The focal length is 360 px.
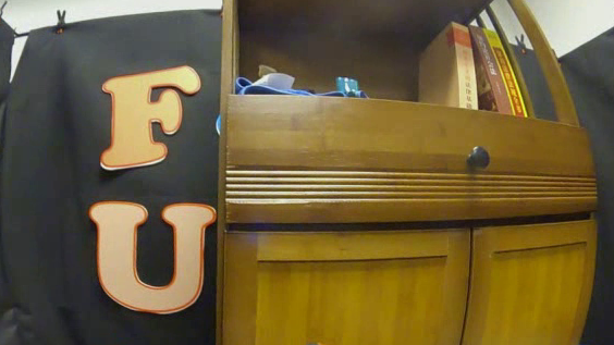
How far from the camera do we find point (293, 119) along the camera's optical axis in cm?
35.3

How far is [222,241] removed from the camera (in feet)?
1.058

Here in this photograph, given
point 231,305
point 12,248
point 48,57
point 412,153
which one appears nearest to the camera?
point 231,305

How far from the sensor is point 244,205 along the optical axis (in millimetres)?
325

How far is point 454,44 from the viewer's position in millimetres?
612

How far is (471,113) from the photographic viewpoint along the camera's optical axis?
393 millimetres

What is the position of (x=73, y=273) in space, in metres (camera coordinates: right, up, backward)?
(-0.570, -0.289, -0.688)

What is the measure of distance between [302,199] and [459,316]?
9.63 inches

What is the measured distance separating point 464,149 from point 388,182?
0.113 meters

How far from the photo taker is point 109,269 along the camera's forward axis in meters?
0.696

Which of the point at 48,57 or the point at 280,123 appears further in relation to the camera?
the point at 48,57

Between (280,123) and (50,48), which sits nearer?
(280,123)

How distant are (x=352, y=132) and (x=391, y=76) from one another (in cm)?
54.4

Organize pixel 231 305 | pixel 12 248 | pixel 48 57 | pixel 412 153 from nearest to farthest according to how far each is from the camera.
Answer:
pixel 231 305
pixel 412 153
pixel 12 248
pixel 48 57

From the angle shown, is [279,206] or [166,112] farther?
[166,112]

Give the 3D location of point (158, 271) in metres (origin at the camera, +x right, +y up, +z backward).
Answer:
(-0.334, -0.261, -0.716)

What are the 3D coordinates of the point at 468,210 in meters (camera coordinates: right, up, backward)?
(0.184, -0.044, -0.360)

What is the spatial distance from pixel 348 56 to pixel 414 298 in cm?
67.9

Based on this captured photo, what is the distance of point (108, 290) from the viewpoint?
685 millimetres

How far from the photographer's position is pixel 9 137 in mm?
699

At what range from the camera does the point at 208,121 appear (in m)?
0.820

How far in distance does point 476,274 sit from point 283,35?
2.375 feet

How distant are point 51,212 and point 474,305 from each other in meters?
0.914
